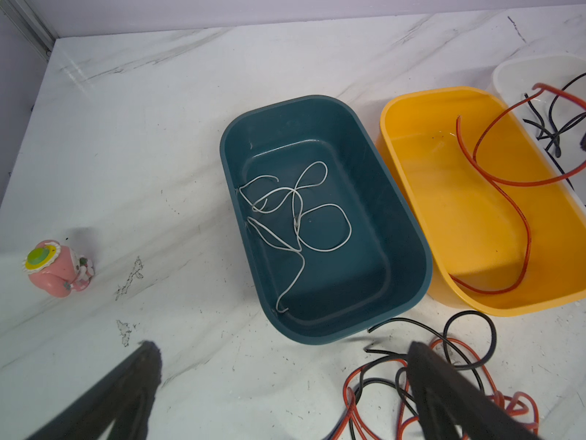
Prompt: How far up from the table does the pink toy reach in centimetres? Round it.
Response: 6 centimeters.

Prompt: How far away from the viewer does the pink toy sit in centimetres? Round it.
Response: 24 centimeters.

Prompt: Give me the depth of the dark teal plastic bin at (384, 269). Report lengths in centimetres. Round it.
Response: 28 centimeters.

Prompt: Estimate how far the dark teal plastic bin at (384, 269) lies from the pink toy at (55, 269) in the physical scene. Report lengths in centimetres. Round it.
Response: 34 centimeters.

